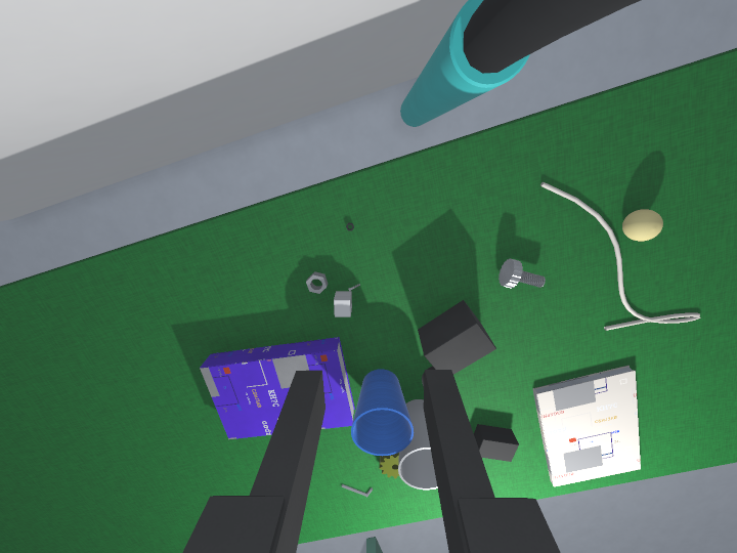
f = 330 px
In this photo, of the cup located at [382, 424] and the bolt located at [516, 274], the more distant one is the cup.
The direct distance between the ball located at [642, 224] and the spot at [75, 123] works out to 75.1 cm.
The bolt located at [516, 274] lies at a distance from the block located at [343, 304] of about 23.0 cm.
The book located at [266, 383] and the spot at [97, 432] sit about 35.6 cm from each other.
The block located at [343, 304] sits 45.3 cm from the camera.
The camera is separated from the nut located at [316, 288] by 47.0 cm.
